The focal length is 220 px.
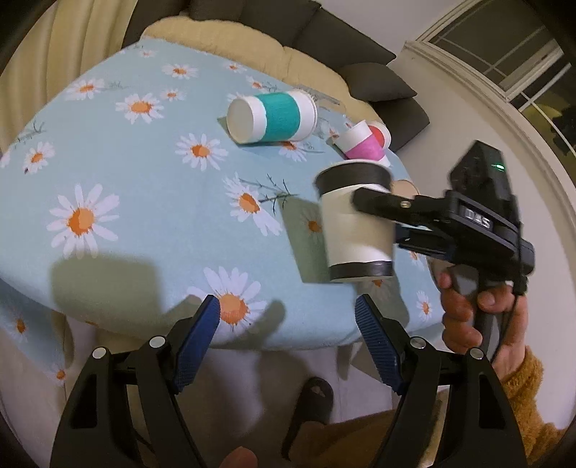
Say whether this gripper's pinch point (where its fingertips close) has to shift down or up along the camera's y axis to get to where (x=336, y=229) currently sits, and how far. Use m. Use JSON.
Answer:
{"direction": "up", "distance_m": 0.044}

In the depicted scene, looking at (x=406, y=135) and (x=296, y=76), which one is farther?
(x=406, y=135)

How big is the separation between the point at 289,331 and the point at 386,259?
0.097m

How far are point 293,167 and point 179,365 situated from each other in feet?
0.832

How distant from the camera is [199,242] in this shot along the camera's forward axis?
6.32 inches

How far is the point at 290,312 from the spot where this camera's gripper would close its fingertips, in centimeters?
5.2

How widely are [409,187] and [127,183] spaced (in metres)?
0.370

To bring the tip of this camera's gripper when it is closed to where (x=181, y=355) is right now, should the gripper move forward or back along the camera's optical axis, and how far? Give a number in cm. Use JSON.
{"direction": "back", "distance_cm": 6.2}

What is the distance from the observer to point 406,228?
8.13 inches

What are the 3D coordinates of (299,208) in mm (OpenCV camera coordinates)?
(11, -35, 240)

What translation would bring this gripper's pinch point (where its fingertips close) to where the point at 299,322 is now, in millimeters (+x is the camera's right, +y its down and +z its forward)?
(9, 33, 46)

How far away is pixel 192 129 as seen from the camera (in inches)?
8.18

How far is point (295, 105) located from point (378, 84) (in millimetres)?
928

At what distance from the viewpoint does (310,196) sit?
0.262 m

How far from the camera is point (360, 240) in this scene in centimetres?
15.9

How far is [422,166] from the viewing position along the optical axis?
845 mm

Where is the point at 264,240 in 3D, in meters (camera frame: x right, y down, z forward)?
(-0.022, -0.001, 0.195)

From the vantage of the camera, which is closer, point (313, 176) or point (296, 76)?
point (313, 176)

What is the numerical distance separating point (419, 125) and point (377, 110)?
25.5 centimetres

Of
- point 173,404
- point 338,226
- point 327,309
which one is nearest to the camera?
point 173,404

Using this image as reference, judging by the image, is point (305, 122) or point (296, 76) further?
point (296, 76)

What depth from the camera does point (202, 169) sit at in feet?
0.630

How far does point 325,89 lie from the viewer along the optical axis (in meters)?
0.728

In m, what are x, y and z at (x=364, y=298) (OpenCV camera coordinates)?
(0.039, 0.030, 0.108)

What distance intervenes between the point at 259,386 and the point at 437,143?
1.160 meters

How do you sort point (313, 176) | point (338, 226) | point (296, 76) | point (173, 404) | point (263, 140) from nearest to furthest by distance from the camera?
point (173, 404) → point (338, 226) → point (263, 140) → point (313, 176) → point (296, 76)

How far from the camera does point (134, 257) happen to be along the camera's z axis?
0.127m
